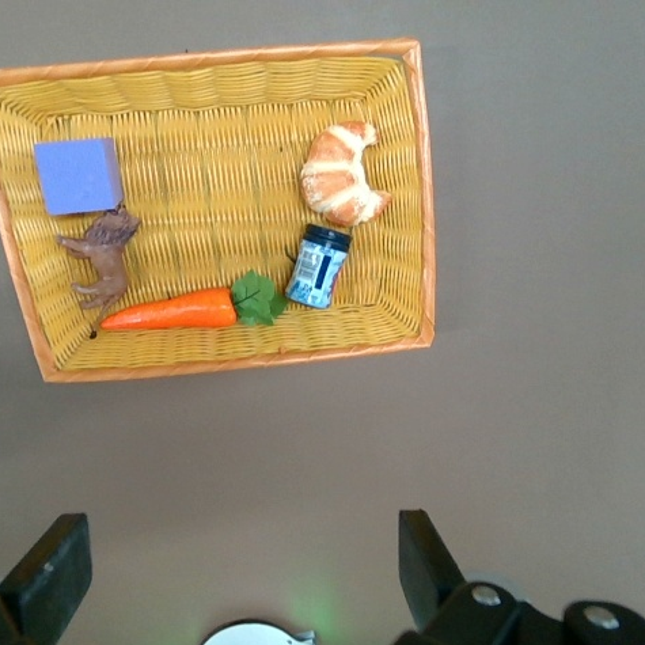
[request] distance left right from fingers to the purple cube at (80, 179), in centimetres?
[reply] Just about 16.1cm left.
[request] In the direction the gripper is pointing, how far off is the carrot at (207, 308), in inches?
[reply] 14.8in from the fingertips.
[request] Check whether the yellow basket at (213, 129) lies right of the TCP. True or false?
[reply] False
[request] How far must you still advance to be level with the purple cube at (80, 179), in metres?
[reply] About 0.314m along the axis.
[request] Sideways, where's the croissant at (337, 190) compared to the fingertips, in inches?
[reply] I'd say 2.6in right.
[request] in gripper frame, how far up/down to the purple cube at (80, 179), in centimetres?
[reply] Go 15.4cm up.
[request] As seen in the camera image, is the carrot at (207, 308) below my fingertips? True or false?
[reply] False.
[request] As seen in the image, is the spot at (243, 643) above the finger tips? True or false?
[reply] False.
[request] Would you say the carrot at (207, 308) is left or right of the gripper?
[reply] Confirmed: left.
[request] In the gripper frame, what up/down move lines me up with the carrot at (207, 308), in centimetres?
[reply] Move the gripper 3.6cm up.
